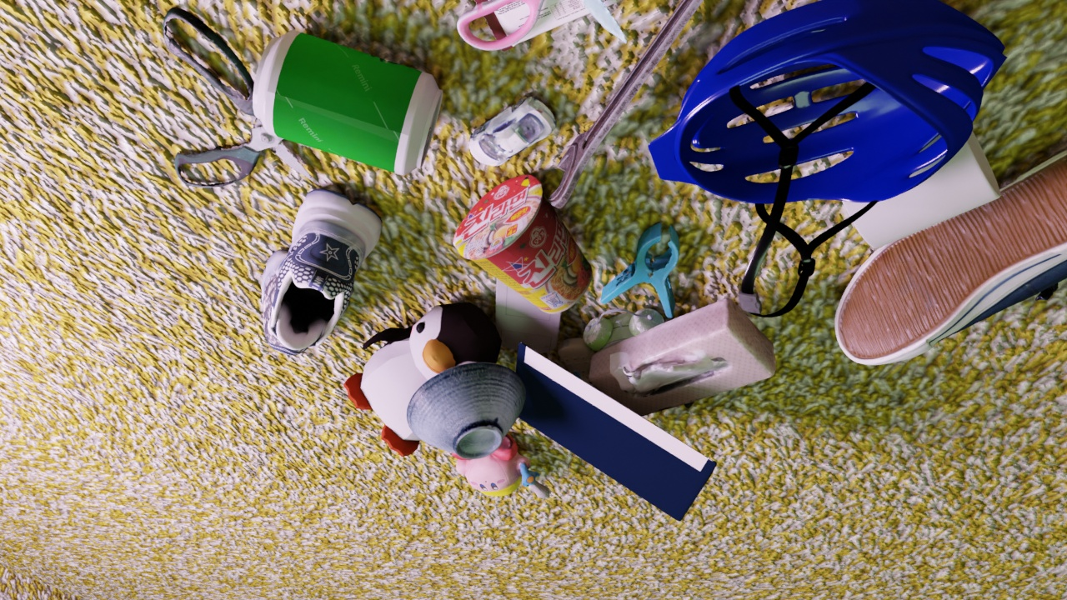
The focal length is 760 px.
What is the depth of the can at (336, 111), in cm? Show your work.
Edges: (255, 74), (432, 130)
Real size across the view ~ 15.5 cm
Apparent size = sqrt((432 - 255)**2 + (130 - 74)**2) = 186 px
Depth = focal length * real size / apparent size = 760 * 15.5 / 186 = 63.3 cm
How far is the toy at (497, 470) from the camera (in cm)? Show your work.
Edges: (456, 458), (549, 494)
Real size across the view ~ 14.6 cm
Apparent size = sqrt((549 - 456)**2 + (494 - 458)**2) = 100 px
Depth = focal length * real size / apparent size = 760 * 14.6 / 100 = 111.0 cm
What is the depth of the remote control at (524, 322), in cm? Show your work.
Edges: (497, 282), (553, 351)
Real size across the view ~ 10.0 cm
Apparent size = sqrt((553 - 497)**2 + (351 - 282)**2) = 89 px
Depth = focal length * real size / apparent size = 760 * 10.0 / 89 = 85.4 cm
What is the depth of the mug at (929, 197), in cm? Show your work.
Edges: (869, 246), (988, 161)
Real size across the view ~ 12.0 cm
Apparent size = sqrt((988 - 869)**2 + (246 - 161)**2) = 146 px
Depth = focal length * real size / apparent size = 760 * 12.0 / 146 = 62.5 cm
